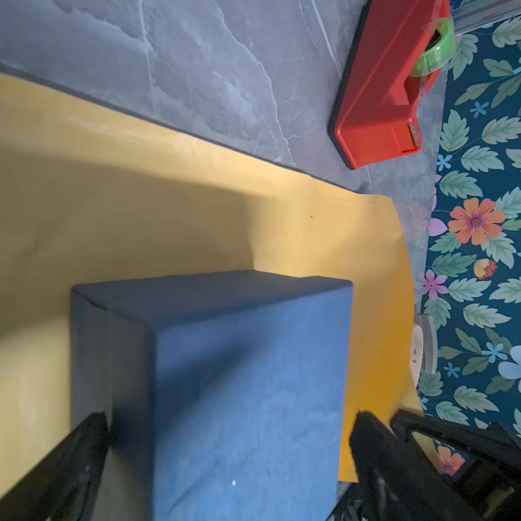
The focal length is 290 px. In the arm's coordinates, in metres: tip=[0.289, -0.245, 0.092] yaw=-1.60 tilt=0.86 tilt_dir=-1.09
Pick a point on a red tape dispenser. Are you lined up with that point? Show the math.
Red tape dispenser: at (404, 46)
Spot straight below the gripper: (217, 421)
Gap right in the picture ≈ 0.228 m
Gap up in the picture ≈ 0.212 m
Picture right, in the arm's axes = (cos(yaw), sin(yaw)) = (cos(-1.60), sin(-1.60)) = (-0.029, -1.000)
Picture up, in the arm's axes = (-sin(yaw), cos(yaw)) = (1.000, -0.029)
Move = gap right · picture right + gap up · picture up = 0.228 · (-0.029, -1.000) + 0.212 · (1.000, -0.029) = (0.205, -0.234) m
Goal = tip + move = (0.289, -0.245) + (0.205, -0.234) = (0.494, -0.479) m
Distance to move = √(0.205² + (-0.234)²) = 0.311 m
Lined up (within 0.02 m)? 0.311 ≥ 0.02, so no
